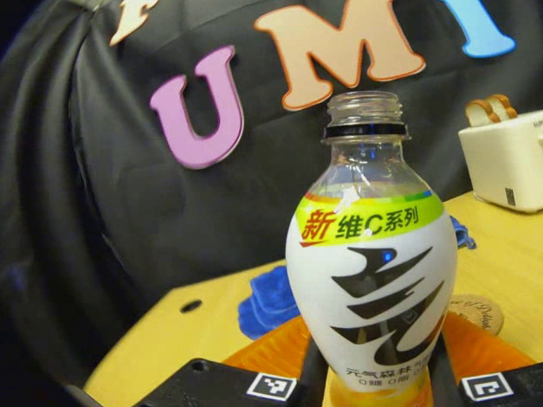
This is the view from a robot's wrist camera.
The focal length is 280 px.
Question: Which of the spot at <350, 49> and the round coaster seen at <477, 313> is the camera farther from?
Options: the spot at <350, 49> | the round coaster seen at <477, 313>
Answer: the spot at <350, 49>

Question: Report the depth value at the blue towel seen at <269, 300>.
Options: 71.4 cm | 36.7 cm
Answer: 36.7 cm

Question: Let me know the depth of the spot at <187, 107>.
Options: 70.6 cm | 122.0 cm | 40.8 cm
Answer: 70.6 cm

